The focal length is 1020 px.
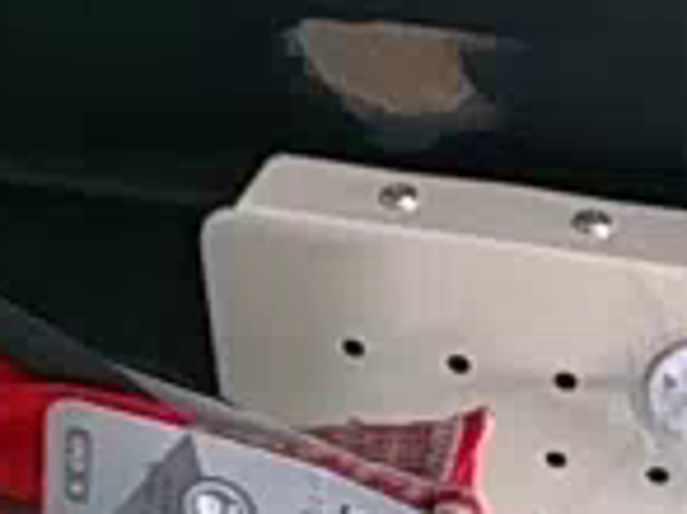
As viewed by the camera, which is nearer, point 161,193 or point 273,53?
point 273,53

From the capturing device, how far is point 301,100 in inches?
12.23

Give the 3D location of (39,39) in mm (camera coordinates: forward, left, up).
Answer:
(327, 88, 65)

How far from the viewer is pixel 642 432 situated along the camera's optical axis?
0.27 meters

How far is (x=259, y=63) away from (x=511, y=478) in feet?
0.47

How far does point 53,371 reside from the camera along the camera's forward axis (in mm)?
205

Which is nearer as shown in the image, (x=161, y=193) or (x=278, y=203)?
(x=278, y=203)

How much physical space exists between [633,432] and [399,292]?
0.07 meters

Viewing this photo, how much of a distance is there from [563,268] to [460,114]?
70mm

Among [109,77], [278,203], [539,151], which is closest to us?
[278,203]

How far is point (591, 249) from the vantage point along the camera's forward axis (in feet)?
0.80

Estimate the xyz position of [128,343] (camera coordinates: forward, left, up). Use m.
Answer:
(0.334, 0.064, -0.027)

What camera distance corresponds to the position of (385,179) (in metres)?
0.27

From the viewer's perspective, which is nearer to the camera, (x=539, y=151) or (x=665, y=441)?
(x=665, y=441)

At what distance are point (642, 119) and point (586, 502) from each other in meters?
0.11

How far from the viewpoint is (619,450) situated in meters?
0.27

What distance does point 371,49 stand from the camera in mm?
293

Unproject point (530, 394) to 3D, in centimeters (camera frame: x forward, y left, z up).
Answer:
(27.0, -5.1, -3.7)

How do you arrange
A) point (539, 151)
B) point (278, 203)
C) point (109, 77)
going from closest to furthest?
point (278, 203) → point (539, 151) → point (109, 77)

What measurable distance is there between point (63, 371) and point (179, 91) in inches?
5.42

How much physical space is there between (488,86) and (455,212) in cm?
4.8

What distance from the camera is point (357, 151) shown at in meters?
0.31

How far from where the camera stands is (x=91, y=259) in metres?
0.34
